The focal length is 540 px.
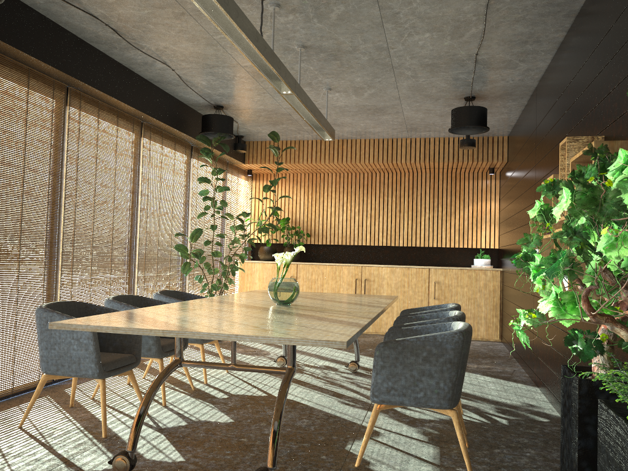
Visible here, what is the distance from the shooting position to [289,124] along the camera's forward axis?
872 cm

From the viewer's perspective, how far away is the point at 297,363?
6.97 metres

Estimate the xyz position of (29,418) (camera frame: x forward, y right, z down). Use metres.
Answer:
(4.39, -2.30, 1.48)

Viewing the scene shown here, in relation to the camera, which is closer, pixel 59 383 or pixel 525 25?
pixel 525 25

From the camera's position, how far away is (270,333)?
122 inches

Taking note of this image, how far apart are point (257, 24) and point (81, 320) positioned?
3.09 meters

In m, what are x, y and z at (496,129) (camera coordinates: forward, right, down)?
(8.68, 2.91, -1.69)

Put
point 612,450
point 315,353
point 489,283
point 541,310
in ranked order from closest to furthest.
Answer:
point 612,450, point 541,310, point 315,353, point 489,283

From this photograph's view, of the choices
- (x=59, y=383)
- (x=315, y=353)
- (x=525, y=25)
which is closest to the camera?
(x=525, y=25)

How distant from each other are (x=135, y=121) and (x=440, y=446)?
5.26 meters

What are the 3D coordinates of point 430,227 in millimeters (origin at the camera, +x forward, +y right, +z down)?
(10412, 2225, -147)

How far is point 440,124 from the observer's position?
847cm

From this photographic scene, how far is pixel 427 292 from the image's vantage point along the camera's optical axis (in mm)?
9777

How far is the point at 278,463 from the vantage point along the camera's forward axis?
360cm

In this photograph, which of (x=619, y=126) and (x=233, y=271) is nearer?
(x=619, y=126)

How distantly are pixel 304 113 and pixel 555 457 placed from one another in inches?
153

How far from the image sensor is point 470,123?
6815 millimetres

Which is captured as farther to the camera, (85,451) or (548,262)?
(85,451)

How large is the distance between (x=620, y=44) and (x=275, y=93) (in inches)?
175

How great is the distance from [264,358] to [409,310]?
2344 millimetres

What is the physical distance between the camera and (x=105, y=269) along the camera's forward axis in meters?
6.34

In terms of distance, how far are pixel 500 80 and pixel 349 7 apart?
2.56 metres

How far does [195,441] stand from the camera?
3961mm
